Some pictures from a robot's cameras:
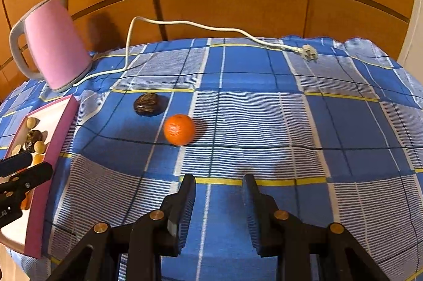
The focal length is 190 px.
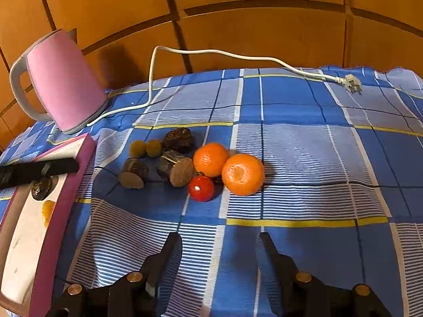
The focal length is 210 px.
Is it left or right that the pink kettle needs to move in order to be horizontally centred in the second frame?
Right.
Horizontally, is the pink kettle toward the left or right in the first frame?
Left.
